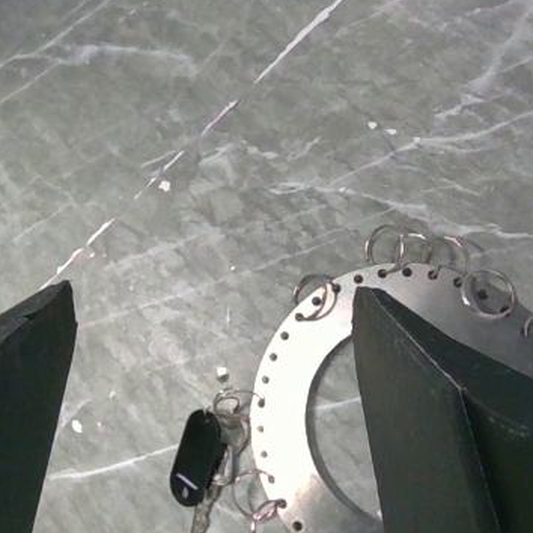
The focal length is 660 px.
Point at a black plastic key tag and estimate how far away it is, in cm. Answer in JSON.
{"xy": [202, 449], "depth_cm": 31.7}
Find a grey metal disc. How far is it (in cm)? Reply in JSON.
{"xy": [322, 517], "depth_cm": 28.9}
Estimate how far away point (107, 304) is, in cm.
37.2
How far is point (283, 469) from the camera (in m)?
0.30
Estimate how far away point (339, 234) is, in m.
0.32
